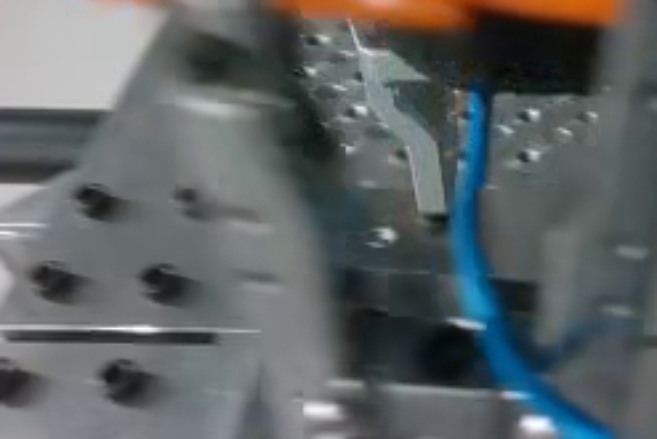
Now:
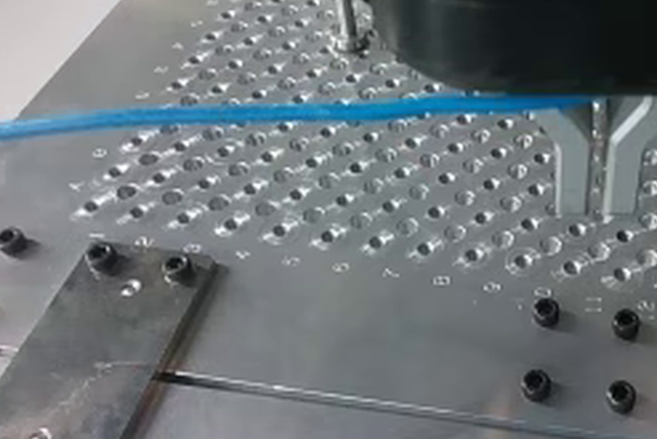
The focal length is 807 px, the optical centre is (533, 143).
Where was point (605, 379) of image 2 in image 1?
out of view
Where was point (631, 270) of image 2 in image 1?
out of view
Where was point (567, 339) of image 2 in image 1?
out of view
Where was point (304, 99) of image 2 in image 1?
hidden
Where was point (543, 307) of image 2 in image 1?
out of view
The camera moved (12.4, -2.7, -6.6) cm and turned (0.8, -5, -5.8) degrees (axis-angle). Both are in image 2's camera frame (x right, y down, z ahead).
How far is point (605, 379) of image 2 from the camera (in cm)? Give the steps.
Match in image 1: out of view, so can't triangulate
Estimated depth ≈ 28.9 cm
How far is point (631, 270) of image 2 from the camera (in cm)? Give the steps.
Match in image 1: out of view, so can't triangulate
Estimated depth ≈ 32.5 cm
